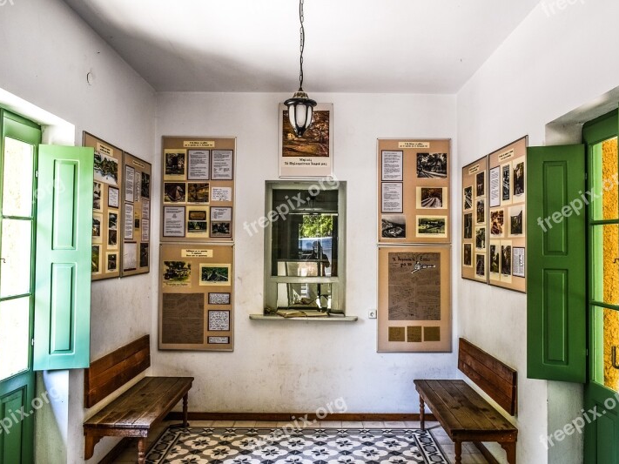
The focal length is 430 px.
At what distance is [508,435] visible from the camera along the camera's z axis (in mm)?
3181

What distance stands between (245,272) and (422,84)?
8.84 ft

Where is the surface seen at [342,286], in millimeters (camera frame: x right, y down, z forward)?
(363, 600, 4721)

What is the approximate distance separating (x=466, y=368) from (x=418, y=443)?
2.73 feet

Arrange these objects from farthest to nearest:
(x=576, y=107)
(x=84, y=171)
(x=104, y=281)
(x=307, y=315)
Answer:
(x=307, y=315) → (x=104, y=281) → (x=84, y=171) → (x=576, y=107)

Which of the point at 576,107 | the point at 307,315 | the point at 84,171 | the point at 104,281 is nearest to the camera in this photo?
the point at 576,107

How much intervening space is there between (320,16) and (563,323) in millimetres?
2662

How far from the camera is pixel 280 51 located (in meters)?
3.72

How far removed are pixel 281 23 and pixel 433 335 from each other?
3.36 m

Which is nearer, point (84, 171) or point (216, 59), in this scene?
point (84, 171)

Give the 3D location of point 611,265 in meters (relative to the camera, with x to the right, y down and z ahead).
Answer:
(1.81, 0.20, 2.56)

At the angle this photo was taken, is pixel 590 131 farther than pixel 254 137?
No

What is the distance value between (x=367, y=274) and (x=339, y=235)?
1.72ft

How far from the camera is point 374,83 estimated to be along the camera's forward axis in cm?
439

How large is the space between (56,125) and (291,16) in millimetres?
1852

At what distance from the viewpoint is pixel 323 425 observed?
4397 millimetres

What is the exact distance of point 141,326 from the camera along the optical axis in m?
4.37

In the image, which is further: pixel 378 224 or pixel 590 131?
pixel 378 224

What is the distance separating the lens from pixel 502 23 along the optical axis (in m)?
3.17

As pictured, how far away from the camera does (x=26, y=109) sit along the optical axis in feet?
9.02

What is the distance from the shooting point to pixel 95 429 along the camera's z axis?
3.26 metres

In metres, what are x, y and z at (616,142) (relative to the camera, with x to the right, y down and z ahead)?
(1.81, -0.53, 2.52)

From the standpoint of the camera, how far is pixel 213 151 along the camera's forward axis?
15.4 ft
